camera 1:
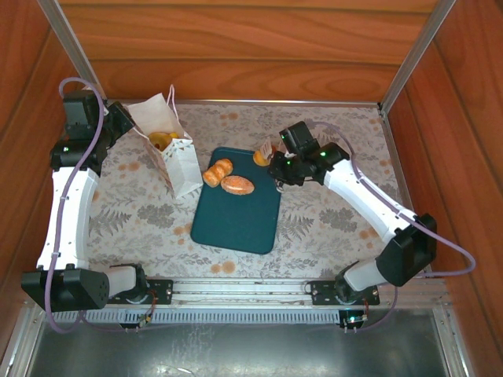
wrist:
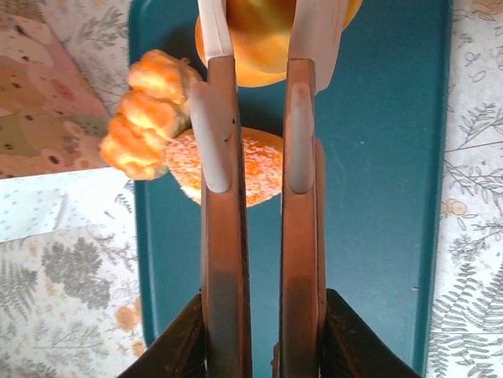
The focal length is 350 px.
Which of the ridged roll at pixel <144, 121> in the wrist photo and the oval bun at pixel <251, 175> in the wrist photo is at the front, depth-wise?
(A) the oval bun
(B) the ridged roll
(A)
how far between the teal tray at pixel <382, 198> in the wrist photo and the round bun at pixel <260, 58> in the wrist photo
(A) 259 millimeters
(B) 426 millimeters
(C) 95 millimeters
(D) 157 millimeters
(D)
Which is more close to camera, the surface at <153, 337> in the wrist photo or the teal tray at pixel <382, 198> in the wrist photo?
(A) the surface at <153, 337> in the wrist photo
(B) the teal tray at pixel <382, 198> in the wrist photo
(B)
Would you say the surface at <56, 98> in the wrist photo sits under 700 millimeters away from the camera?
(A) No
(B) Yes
(B)
